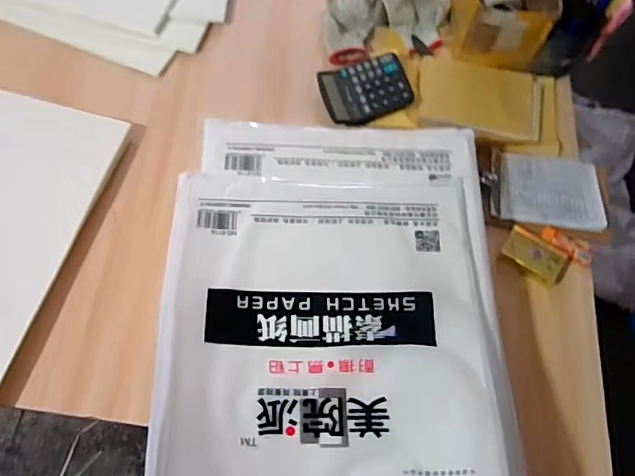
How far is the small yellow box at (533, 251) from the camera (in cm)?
76.8
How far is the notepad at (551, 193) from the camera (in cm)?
82.5
